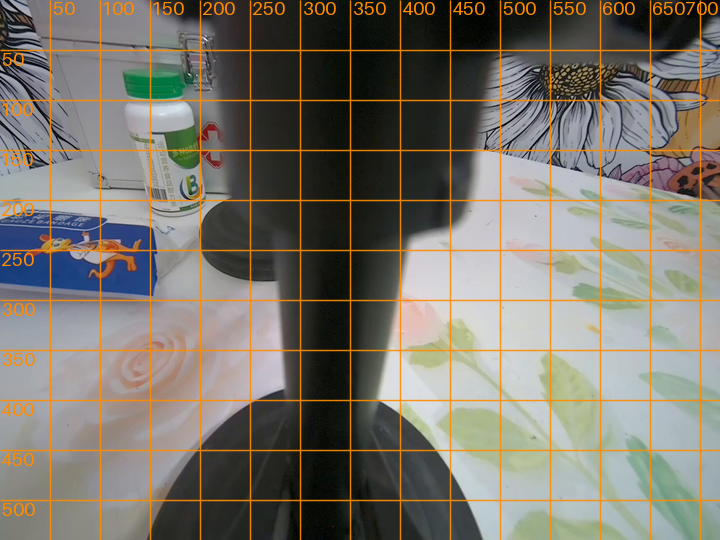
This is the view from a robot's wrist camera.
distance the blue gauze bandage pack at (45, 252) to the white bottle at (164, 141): 116 millimetres
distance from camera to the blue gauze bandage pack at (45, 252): 156 millimetres
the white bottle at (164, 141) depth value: 227 millimetres
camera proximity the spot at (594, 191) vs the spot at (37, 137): the spot at (37, 137)
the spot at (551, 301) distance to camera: 245 millimetres
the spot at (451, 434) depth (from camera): 152 millimetres
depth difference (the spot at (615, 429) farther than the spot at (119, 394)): 33 millimetres
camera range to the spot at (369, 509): 65 millimetres
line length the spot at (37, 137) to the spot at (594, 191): 726 millimetres
